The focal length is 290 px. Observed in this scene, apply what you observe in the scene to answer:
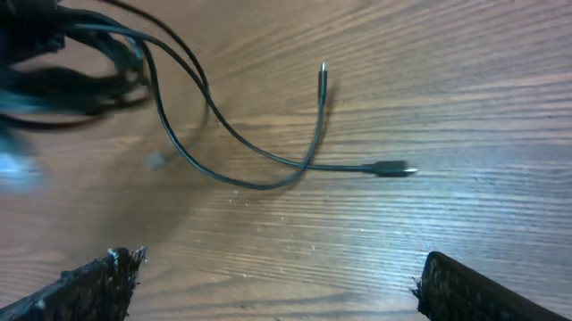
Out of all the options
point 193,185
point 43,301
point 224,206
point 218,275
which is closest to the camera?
point 43,301

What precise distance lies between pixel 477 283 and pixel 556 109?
20.5 centimetres

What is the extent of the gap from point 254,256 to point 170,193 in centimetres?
13.5

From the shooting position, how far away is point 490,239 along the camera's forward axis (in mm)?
192

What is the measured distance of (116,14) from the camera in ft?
1.837

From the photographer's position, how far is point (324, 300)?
0.732 feet

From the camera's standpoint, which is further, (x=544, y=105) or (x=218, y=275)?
(x=218, y=275)

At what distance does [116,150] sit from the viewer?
405mm

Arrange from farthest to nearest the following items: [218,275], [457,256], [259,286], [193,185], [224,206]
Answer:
[193,185], [224,206], [218,275], [259,286], [457,256]

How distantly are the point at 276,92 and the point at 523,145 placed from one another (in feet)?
0.718

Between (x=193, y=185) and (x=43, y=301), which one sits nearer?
(x=43, y=301)

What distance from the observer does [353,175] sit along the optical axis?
0.247 metres

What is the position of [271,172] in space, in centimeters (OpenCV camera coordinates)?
(-1.2, 1.3, 28.3)

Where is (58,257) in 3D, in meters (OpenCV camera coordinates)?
(-0.299, 0.131, 0.381)

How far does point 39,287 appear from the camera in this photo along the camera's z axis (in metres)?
0.377

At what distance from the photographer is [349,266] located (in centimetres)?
22.4

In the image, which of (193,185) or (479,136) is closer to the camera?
(479,136)

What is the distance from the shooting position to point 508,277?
182mm

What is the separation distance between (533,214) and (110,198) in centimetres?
43.2

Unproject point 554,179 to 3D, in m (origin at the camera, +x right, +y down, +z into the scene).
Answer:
(0.178, 0.014, 0.188)

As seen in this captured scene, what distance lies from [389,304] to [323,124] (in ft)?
0.521

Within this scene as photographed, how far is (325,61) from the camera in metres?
0.301

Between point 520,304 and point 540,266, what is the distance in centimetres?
16.3
